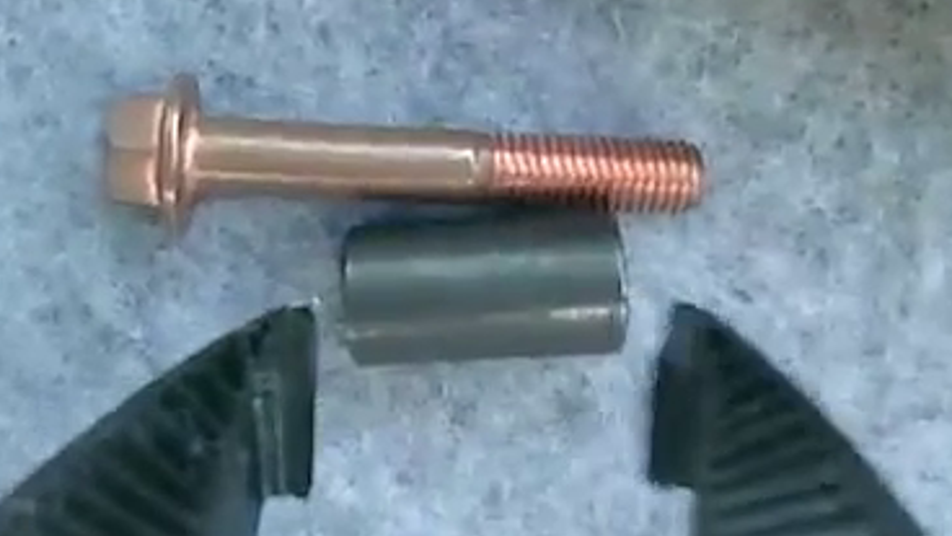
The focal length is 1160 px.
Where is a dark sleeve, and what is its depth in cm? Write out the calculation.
Location: (482, 293)
Edges: (341, 292), (623, 277)
Apparent size = sqrt((623 - 341)**2 + (292 - 277)**2) = 282 px
Real size ~ 3.6 cm
Depth = focal length * real size / apparent size = 1160 * 3.6 / 282 = 14.8 cm
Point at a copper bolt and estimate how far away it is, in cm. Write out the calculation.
Location: (394, 159)
Edges: (104, 148), (678, 142)
Apparent size = sqrt((678 - 104)**2 + (148 - 142)**2) = 574 px
Real size ~ 7.5 cm
Depth = focal length * real size / apparent size = 1160 * 7.5 / 574 = 15.2 cm
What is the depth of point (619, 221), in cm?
16.2
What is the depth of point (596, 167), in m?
0.153
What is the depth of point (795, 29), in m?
0.161
